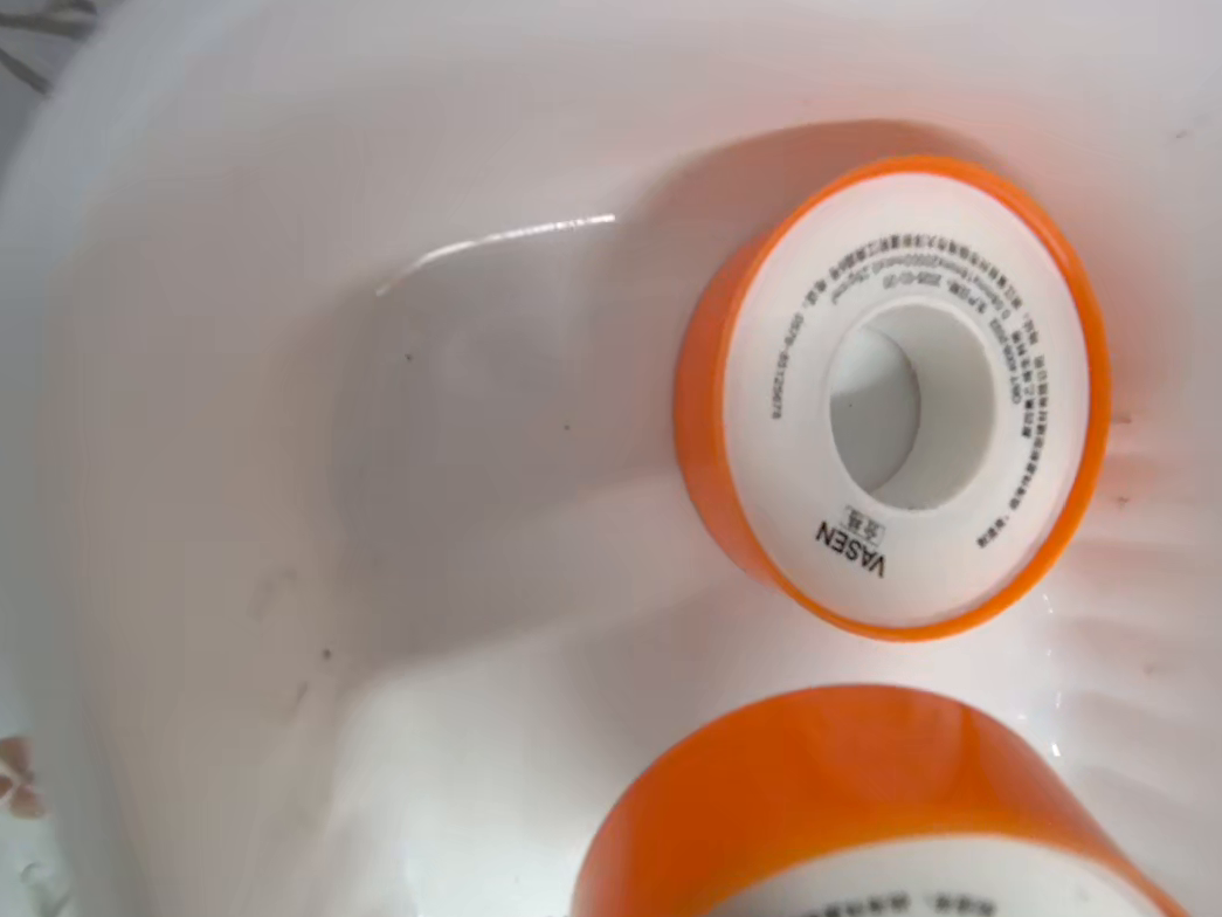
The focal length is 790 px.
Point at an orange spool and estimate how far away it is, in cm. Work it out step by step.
Position in the image: (781, 504)
Opposite edges: (774, 230), (1032, 586)
Apparent size = √((1032 - 774)² + (586 - 230)²) = 440 px
Actual size ≈ 7.0 cm
Depth = focal length · actual size / apparent size = 790 · 7.0 / 440 = 12.6 cm
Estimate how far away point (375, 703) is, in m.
0.125
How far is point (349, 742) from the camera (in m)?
0.125
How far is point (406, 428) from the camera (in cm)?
12.4
